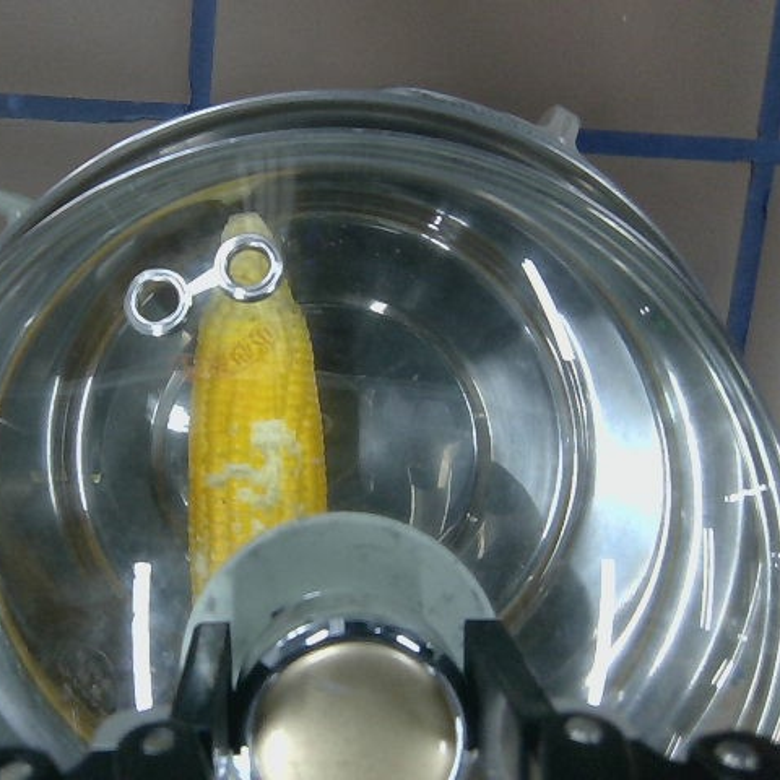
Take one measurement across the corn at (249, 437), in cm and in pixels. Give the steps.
Actual size: about 4.5 cm
Endpoints: (189, 437), (322, 437)
Size in the image = 322 - 189 = 133 px
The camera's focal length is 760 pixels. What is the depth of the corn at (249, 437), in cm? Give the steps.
Distance = focal length * actual size / size in the image = 760 * 4.5 / 133 = 25.7 cm
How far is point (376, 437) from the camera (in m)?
0.29
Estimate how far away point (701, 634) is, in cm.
21.0
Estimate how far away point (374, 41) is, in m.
0.31
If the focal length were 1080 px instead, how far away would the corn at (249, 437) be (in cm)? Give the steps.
Distance = focal length * actual size / size in the image = 1080 * 4.5 / 133 = 36.5 cm
